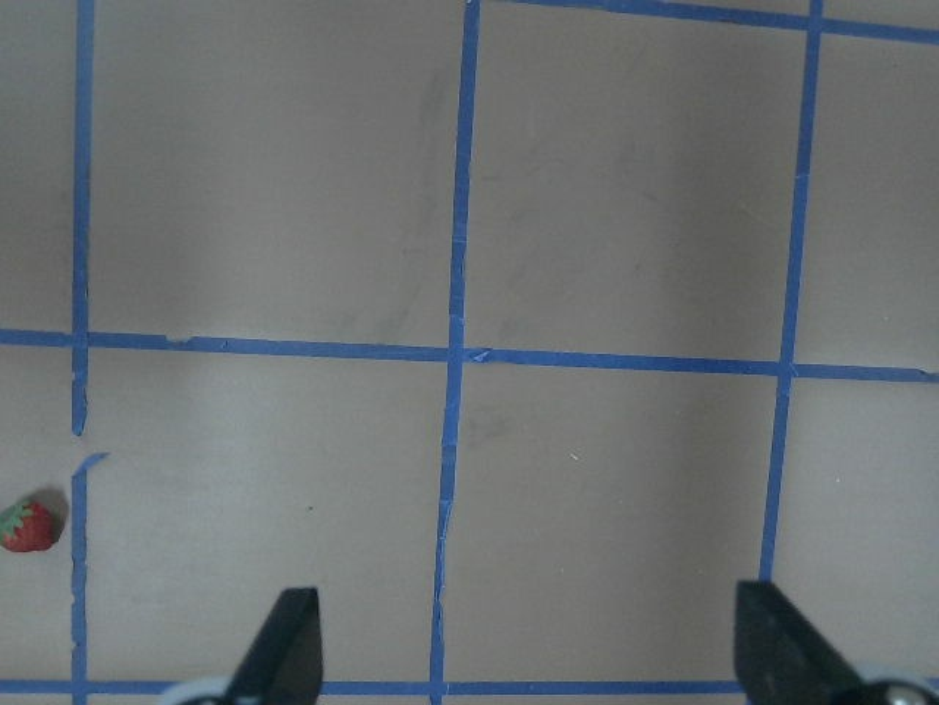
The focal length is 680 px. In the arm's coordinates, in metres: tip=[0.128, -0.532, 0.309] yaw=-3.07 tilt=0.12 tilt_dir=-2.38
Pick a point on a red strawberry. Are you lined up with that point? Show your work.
Red strawberry: pixel (27, 520)
Going straight down, the gripper lands at: (451, 428)
Offset right in the image: about -0.270 m
Offset up in the image: about -0.047 m
Image right, in the arm's axes = (cos(yaw), sin(yaw)) = (cos(-3.07), sin(-3.07)) = (-0.997, -0.072)
Image up, in the arm's axes = (-sin(yaw), cos(yaw)) = (0.072, -0.997)
Move = offset right * image right + offset up * image up = -0.270 * (-0.997, -0.072) + (-0.047) * (0.072, -0.997) = (0.266, 0.066) m
Goal = tip + move = (0.128, -0.532) + (0.266, 0.066) = (0.394, -0.466) m
Length of the move = sqrt(0.266^2 + 0.066^2) = 0.274 m
Lined up (within 0.02 m)? 0.274 >= 0.02, so no
